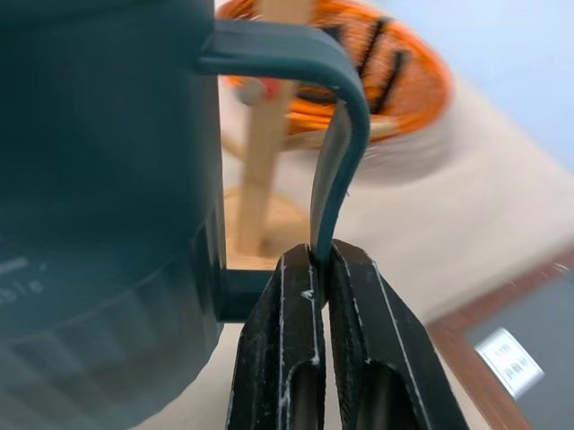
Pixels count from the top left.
Less than 54 mm from the camera: is that where pixel (228, 302) is?
no

Less than 35 mm from the camera: is that where pixel (304, 329) is?
no

Less than 200 mm from the camera: is that where pixel (326, 241) is?
yes

Less than 93 mm from the camera: is that where pixel (248, 133) is?
no

Less than 100 mm from the camera: is that where pixel (369, 326) is?
yes

